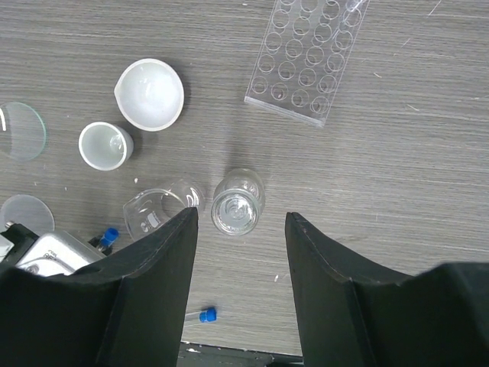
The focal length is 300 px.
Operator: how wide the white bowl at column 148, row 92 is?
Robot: 64 mm
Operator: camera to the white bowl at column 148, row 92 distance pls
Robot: 285 mm
